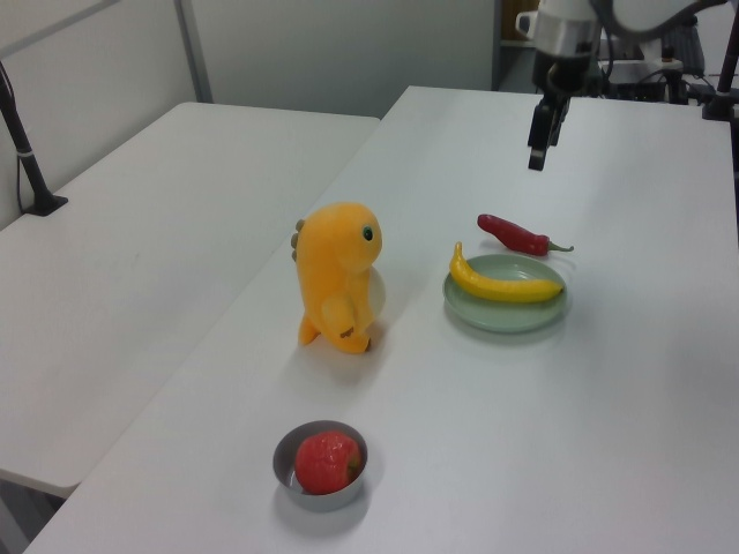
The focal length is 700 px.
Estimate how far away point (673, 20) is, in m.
0.80
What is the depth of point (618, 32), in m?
0.83
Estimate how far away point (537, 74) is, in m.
0.98
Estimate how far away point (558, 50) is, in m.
0.94
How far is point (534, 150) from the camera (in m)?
1.02
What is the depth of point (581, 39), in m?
0.93
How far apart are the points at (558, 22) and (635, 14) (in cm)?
13.6
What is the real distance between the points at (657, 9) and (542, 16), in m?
0.18
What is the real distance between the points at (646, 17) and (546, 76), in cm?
18.7
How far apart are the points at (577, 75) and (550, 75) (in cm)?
3.7
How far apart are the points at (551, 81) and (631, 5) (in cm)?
18.5
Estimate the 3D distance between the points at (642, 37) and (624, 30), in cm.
2.4
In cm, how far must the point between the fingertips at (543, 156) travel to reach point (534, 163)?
5.7
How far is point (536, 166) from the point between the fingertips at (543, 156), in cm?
5.8
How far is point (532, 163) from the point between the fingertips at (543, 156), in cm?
5.9
